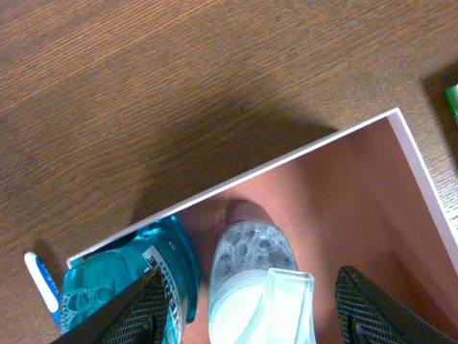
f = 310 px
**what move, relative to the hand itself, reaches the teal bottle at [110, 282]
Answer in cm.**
5.6 centimetres to the left, 2.1 centimetres down, 2.0 centimetres forward

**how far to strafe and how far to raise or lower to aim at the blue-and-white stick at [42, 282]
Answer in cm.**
16.0 centimetres to the left, 10.6 centimetres down

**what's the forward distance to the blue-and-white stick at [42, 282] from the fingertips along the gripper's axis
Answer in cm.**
10.3 centimetres

